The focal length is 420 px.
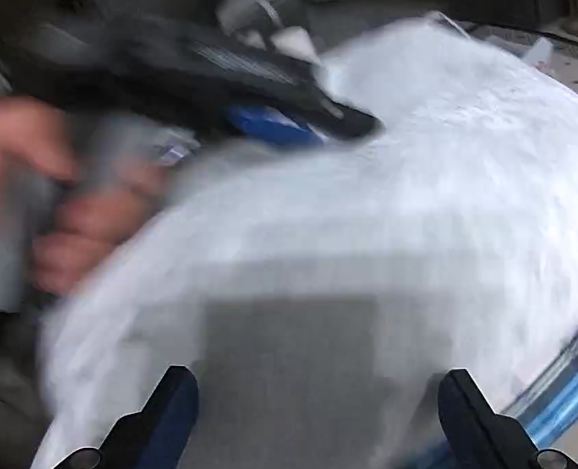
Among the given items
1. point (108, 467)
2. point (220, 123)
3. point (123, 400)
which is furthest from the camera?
point (220, 123)

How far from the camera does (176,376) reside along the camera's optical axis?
0.10 metres

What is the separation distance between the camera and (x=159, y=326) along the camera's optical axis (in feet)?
0.36

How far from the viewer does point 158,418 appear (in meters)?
0.09

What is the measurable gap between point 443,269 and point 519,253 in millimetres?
25

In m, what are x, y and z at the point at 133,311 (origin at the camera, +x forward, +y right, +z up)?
(0.109, -0.043, -0.020)

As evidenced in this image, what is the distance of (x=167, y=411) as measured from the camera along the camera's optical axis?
89mm

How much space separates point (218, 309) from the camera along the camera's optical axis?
0.366 feet

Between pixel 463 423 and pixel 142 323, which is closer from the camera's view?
pixel 463 423

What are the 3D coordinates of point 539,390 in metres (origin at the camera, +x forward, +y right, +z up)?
(0.132, 0.094, -0.058)

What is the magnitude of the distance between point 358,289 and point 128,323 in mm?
64

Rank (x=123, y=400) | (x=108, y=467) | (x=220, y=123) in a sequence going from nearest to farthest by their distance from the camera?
(x=108, y=467) < (x=123, y=400) < (x=220, y=123)

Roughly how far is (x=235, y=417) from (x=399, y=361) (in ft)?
0.16

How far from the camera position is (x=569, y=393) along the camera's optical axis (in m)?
0.13

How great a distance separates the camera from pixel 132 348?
10.8 cm

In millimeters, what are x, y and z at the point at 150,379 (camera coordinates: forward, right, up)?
(109, -39, -40)

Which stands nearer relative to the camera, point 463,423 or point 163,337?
point 463,423

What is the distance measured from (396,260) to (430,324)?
0.02 metres

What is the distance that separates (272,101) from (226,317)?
0.222ft

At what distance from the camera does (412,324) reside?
4.40 inches

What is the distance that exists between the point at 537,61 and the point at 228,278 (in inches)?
30.82

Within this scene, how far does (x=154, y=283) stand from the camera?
11.1cm
